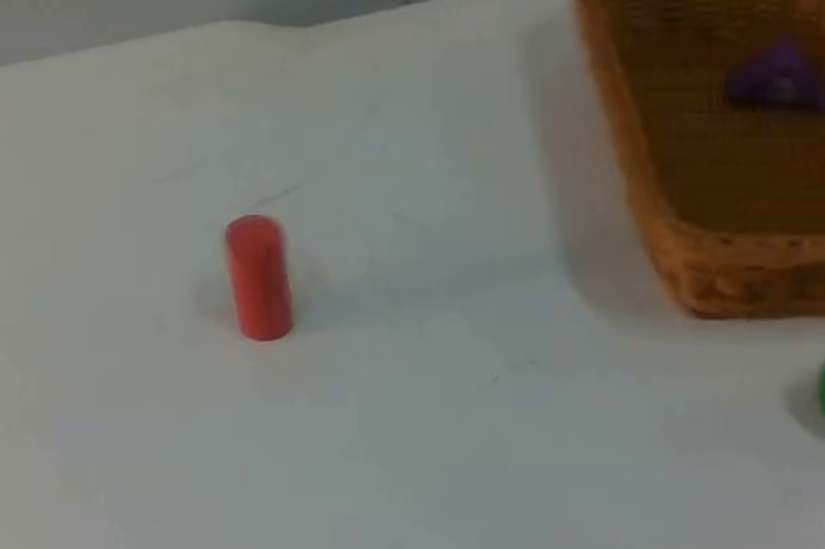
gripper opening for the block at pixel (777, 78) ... 3.6 cm.
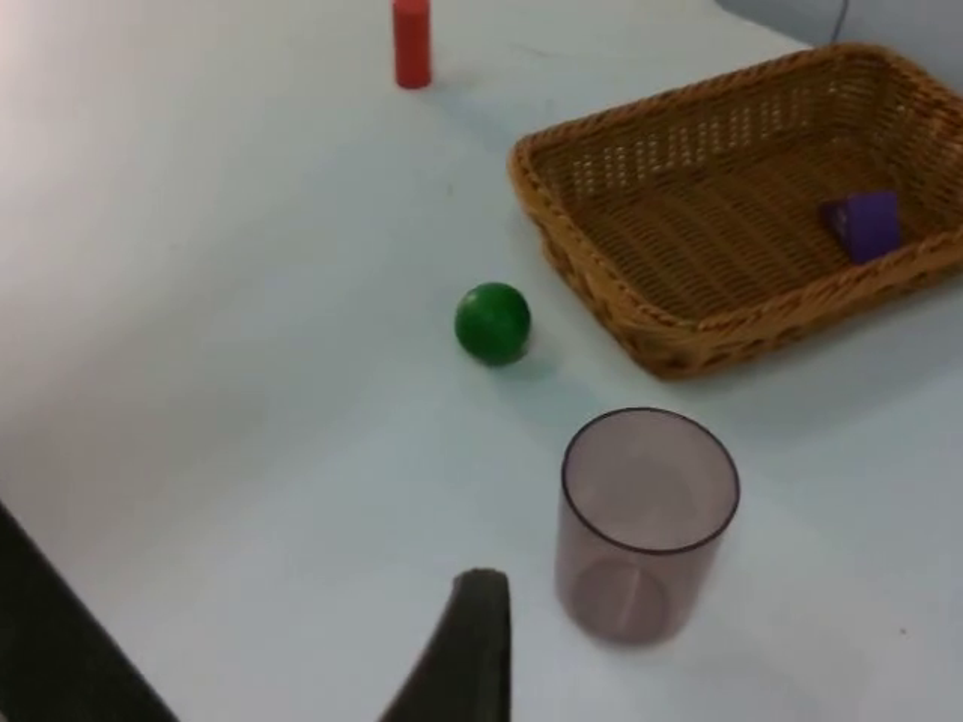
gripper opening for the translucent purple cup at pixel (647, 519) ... 6.3 cm.
